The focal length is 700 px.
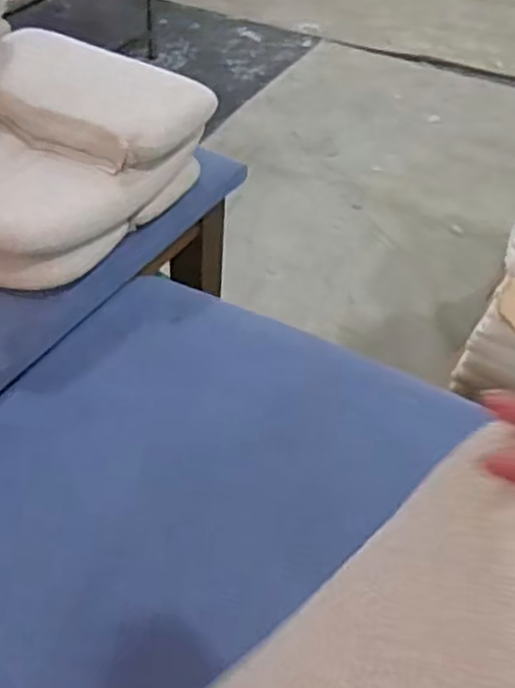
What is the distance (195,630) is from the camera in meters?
0.727

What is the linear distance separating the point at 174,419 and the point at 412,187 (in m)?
2.077

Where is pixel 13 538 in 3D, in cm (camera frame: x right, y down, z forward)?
(-27.9, 22.1, 77.1)

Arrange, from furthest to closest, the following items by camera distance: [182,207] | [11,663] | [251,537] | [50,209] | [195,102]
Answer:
[182,207] > [195,102] > [50,209] > [251,537] > [11,663]

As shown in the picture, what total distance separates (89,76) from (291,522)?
0.751 meters

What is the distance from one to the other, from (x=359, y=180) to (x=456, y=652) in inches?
99.86

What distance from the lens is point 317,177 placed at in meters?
2.631

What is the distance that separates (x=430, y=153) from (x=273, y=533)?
232.5cm

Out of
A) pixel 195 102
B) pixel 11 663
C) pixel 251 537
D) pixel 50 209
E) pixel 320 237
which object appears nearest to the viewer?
pixel 11 663

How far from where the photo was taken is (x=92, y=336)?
98.0 cm

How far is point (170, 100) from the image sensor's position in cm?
104.9

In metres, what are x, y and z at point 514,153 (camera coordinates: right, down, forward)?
(0.914, -0.686, 2.624)

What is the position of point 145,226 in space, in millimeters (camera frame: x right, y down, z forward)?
(-181, -187, 1103)

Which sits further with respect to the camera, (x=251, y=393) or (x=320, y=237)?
(x=320, y=237)

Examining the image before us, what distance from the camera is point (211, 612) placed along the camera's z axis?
743 millimetres

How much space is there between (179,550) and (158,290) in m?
0.426

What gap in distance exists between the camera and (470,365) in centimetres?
145.1

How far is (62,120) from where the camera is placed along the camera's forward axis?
3.417ft

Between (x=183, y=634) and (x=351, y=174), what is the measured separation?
2.201 meters

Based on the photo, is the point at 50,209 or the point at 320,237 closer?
the point at 50,209

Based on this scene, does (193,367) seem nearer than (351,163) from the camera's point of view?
Yes

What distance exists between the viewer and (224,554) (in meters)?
0.796

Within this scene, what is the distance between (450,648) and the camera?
0.889ft
